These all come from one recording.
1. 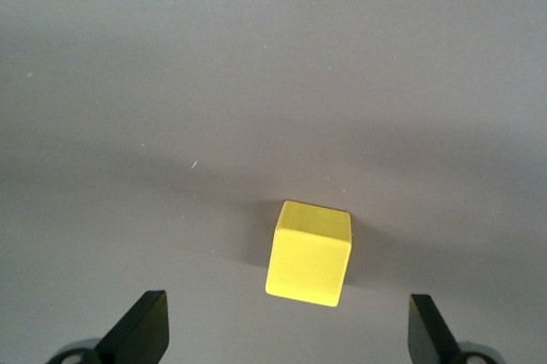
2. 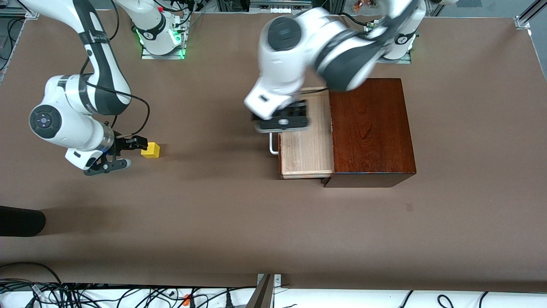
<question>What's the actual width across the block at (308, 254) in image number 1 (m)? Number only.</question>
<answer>0.051</answer>
